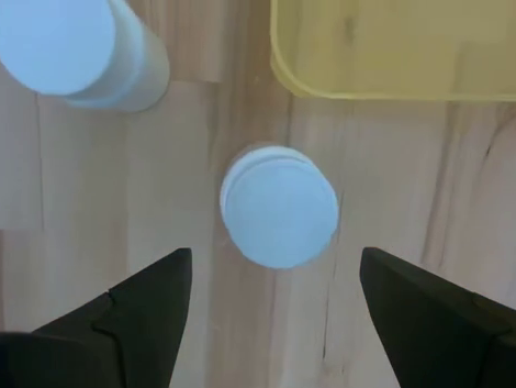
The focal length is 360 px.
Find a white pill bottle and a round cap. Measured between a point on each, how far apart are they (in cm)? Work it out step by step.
White pill bottle: pixel (78, 48), depth: about 10.1 cm
Round cap: pixel (278, 194), depth: about 10.8 cm
Gap across the image: about 7.1 cm
Depth gap = 10.8 - 10.1 = 0.7 cm
Total distance = sqrt(gap across the image^2 + depth gap^2) = sqrt(7.1^2 + 0.7^2) = 7.1 cm
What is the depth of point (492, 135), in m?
0.177
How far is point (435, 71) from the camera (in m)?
0.170
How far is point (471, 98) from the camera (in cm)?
17.2
